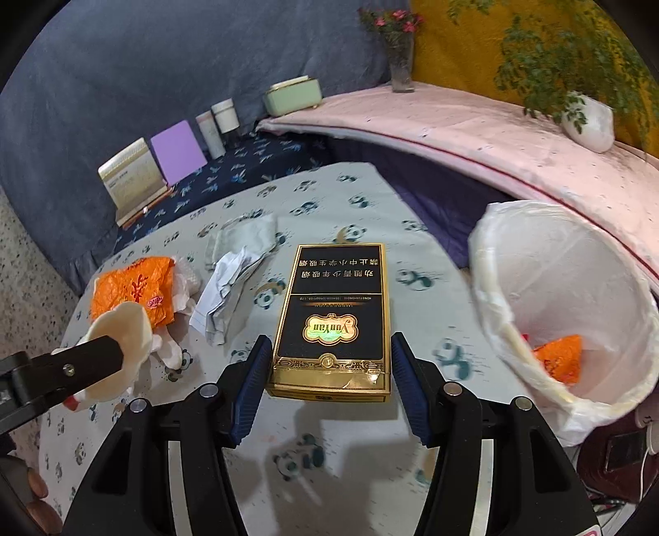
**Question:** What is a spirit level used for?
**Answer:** Checking whether a surface is level

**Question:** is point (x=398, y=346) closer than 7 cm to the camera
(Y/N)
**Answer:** N.

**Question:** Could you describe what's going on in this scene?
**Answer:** A black two-fingered gripper is positioned around a black and gold pack above a table with a panda-print cloth. Crumpled tissues, an orange wrapper and a pale cup sit on the left, with a lined bin on the right. Behind them are a grey cloth backdrop, a pink-covered ledge and some plants.

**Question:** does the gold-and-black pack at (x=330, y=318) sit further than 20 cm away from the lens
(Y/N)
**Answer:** N.

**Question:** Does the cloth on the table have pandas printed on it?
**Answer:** Yes, it does.

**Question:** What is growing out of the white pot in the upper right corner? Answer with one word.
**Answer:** Plant

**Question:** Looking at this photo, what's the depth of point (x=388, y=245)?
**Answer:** About 24.9 cm.

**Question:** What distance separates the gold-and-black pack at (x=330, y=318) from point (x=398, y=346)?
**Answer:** About 3.6 cm.

